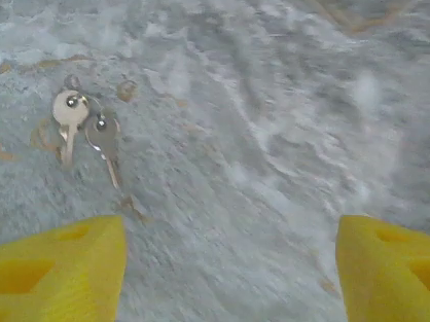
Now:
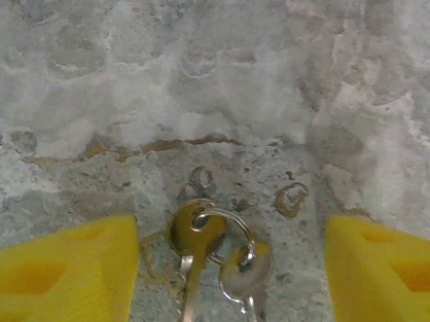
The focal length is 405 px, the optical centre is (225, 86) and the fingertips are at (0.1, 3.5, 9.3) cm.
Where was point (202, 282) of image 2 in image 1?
[76, 145]
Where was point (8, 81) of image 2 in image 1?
out of view
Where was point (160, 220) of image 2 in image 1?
[48, 109]
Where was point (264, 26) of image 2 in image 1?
out of view
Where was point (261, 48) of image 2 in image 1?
[101, 6]
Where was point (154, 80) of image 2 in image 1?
[40, 26]
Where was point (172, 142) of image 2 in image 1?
[52, 61]
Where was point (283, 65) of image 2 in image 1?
[114, 14]
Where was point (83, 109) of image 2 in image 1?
out of view
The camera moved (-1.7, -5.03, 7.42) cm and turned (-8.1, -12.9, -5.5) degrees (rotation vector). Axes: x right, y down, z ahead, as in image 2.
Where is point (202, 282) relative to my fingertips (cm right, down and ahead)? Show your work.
Match in image 1: (76, 145)
Lens distortion: small
Without the rotation = (76, 145) rotated by (8.1, 12.9, 5.5) degrees = (172, 76)
Disparity in y = 76 - 282 = -206 px
Pixels from centre = 76 - 86 = -10 px
Depth = (focal length * move down - pixels from centre * move ahead) / disparity = (405 * (-5.03) - (-10) * 7.42) / (-206) = (-2037.15 - (-74.2)) / (-206) = -1962.95 / (-206) = 9.5 cm
Right of the camera = (x - centre x) * depth / focal length = (202 - 225) * 9.5 / 405 = -0.5 cm
Down from the camera = (y - centre y) * depth / focal length = (282 - 86) * 9.5 / 405 = 4.6 cm
From the fingertips = (right, down, depth) - fingertips = (-0.5, 4.6, 9.5) - (0.1, 3.5, 9.3) = (-0.6, 1.1, 0.2) cm
Between the fingers? maybe
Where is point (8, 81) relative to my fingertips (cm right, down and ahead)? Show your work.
Match in image 1: out of view, so can't triangulate
Estimated depth: about 8.9 cm
Right of the camera = (x - centre x) * depth / focal length = (8 - 225) * 8.9 / 405 = -4.8 cm
Down from the camera = (y - centre y) * depth / focal length = (81 - 86) * 8.9 / 405 = -0.1 cm
From the fingertips = (right, down, depth) - fingertips = (-4.8, -0.1, 8.9) - (0.1, 3.5, 9.3) = (-4.9, -3.6, -0.4) cm
Between the fingers? no
